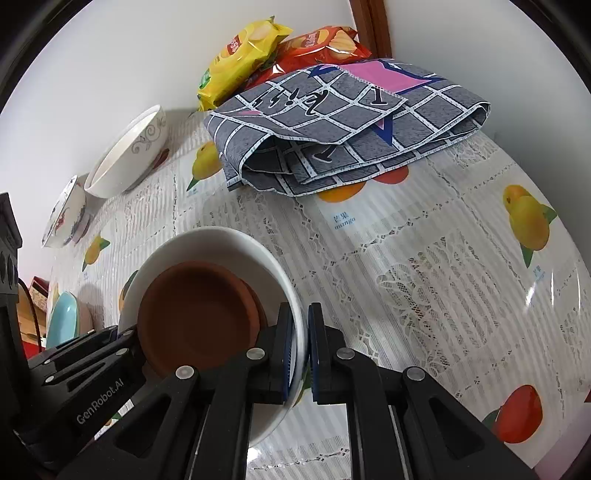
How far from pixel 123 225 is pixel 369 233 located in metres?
0.321

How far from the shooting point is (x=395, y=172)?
0.562 ft

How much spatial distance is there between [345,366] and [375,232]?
0.108 m

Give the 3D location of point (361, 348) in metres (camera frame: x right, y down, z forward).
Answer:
(0.037, 0.059, 0.127)

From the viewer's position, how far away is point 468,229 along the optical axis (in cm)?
13.6

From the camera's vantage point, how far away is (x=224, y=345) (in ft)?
0.378

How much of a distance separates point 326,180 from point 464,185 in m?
0.121

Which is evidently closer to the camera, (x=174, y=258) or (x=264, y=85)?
(x=174, y=258)

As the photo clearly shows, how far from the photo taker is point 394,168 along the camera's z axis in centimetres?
16.8

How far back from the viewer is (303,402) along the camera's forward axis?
0.120 meters

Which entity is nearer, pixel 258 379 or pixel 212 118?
pixel 258 379

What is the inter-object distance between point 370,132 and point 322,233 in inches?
3.98

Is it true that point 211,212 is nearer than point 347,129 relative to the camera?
No

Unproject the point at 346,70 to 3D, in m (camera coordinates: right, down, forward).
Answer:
(0.052, -0.206, 0.194)

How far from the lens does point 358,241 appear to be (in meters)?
0.157

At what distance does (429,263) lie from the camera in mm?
136

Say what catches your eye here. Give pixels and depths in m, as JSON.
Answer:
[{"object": "tablecloth", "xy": [443, 266], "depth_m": 0.132}, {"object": "brown saucers", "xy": [199, 314], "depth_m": 0.120}]

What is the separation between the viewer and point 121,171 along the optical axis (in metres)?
0.238
